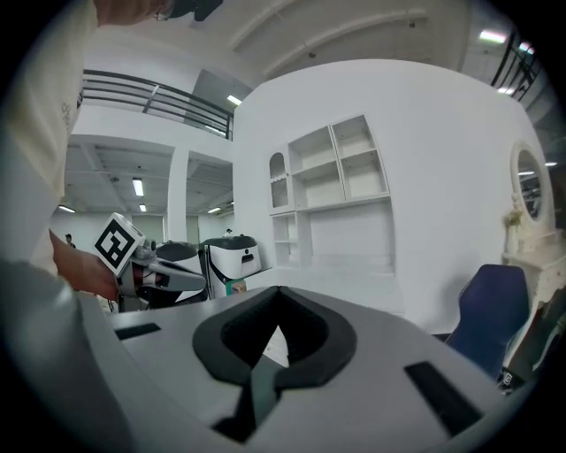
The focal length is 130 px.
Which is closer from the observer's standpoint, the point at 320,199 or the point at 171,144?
the point at 320,199

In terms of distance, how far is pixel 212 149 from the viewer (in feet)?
6.28

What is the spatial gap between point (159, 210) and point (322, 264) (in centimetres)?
704.9

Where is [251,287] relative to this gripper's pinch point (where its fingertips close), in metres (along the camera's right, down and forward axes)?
(-0.216, 0.430, 0.815)

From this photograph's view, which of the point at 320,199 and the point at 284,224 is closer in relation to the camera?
the point at 320,199

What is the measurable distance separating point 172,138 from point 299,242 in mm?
2203

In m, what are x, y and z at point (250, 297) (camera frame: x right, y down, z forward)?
(-0.023, 0.056, 0.091)

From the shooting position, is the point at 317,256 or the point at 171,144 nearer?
the point at 317,256

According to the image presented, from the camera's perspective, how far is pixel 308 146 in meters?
1.20

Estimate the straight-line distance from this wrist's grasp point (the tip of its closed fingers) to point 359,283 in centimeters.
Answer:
82.5

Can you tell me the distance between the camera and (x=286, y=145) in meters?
1.14

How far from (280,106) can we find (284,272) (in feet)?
6.73

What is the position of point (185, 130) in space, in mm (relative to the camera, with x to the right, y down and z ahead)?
(-1465, -1407, 1526)

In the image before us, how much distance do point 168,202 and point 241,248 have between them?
1186 millimetres

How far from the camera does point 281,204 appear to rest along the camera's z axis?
119.4cm

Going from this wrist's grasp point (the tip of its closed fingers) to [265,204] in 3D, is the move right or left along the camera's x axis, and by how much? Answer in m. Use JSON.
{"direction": "left", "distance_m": 0.193}

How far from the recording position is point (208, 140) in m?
1.85

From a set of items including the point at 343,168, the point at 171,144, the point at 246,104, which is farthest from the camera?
the point at 246,104

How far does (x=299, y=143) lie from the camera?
1154 mm

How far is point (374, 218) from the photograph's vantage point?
936mm

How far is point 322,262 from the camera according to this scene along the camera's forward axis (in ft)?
3.92

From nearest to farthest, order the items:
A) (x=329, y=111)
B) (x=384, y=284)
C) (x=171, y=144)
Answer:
(x=384, y=284)
(x=329, y=111)
(x=171, y=144)

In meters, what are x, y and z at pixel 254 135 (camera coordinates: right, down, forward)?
(-0.421, -1.342, 1.825)

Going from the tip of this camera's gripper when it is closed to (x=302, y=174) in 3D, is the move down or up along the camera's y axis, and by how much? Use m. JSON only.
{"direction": "up", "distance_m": 0.481}

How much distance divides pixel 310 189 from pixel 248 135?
1.52 metres

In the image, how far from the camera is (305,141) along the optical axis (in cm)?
111.4

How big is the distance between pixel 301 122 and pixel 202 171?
2.25 metres
